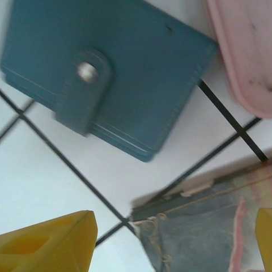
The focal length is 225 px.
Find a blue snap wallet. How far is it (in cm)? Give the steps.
Location: (103, 74)
Endpoints: (10, 10), (182, 107)
Size in the image = sqrt((182 - 10)**2 + (107 - 10)**2) = 197 px
Actual size ~ 10.5 cm
Distance from the camera = focal length * actual size / size in the image = 225 * 10.5 / 197 = 12.0 cm
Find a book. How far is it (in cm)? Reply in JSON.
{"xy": [233, 227], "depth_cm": 14.4}
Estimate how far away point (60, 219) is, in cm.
8.1
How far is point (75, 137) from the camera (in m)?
0.14
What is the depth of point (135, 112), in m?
0.12
